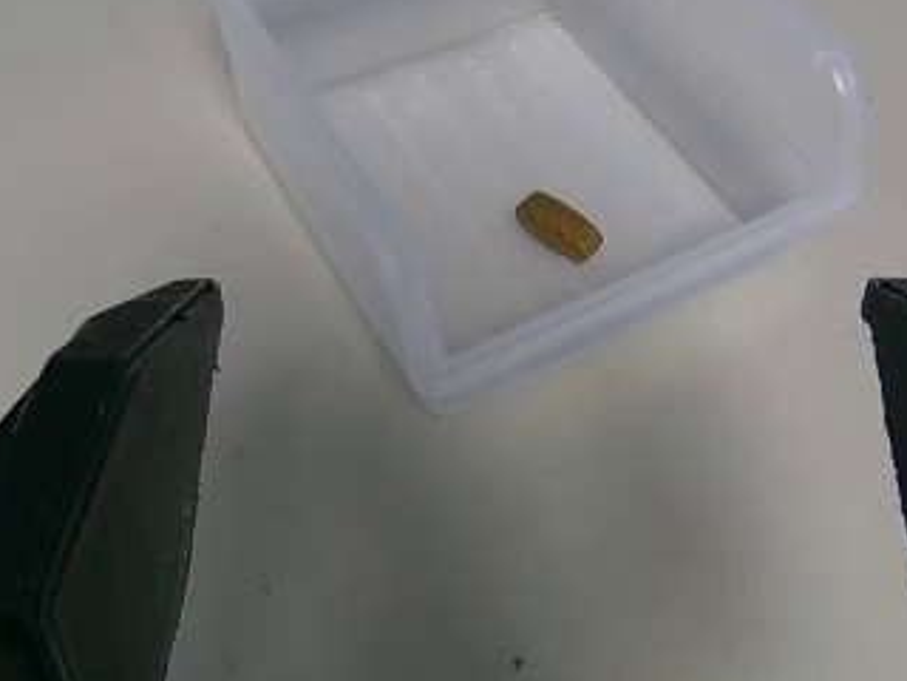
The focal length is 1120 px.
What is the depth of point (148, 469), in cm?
9.6
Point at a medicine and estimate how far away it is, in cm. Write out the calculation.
Pixel: (556, 225)
Edge pixels: (522, 203), (597, 253)
Apparent span = √((597 − 522)² + (253 − 203)²) = 90 px
Real span ≈ 1.8 cm
Depth = focal length × real span ÷ apparent span = 1120 × 1.8 ÷ 90 = 22.4 cm
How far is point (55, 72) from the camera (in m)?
0.260
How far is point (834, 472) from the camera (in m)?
0.202
